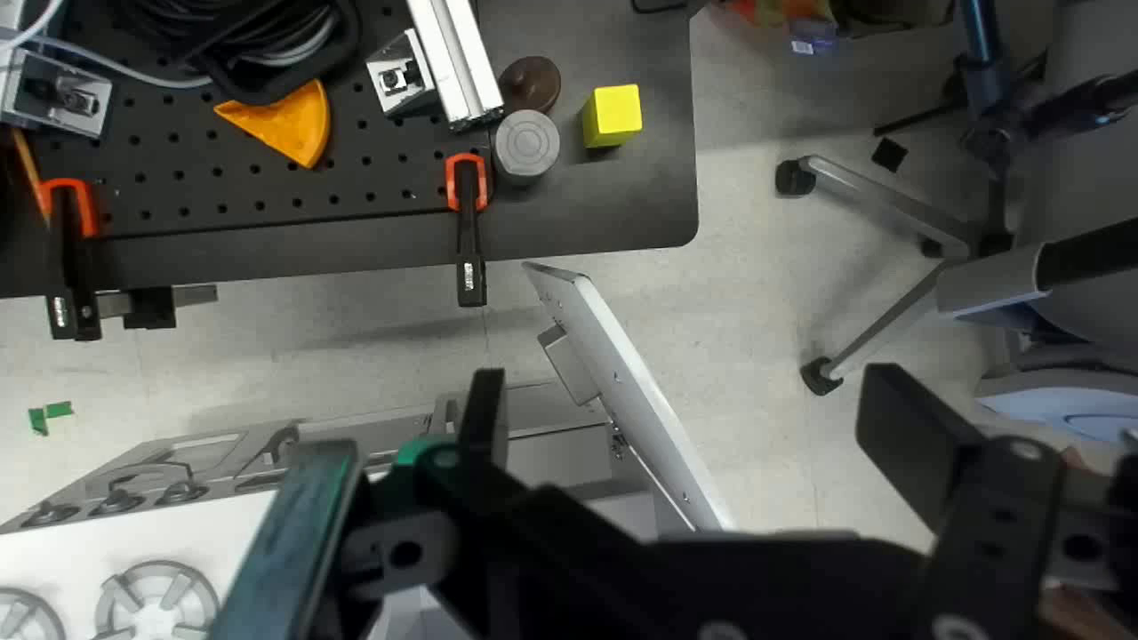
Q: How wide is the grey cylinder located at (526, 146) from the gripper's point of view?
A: 4 cm
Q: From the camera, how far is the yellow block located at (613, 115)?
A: 44 cm
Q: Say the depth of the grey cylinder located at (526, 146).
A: 43 cm
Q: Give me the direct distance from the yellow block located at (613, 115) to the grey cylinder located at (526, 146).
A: 6 cm
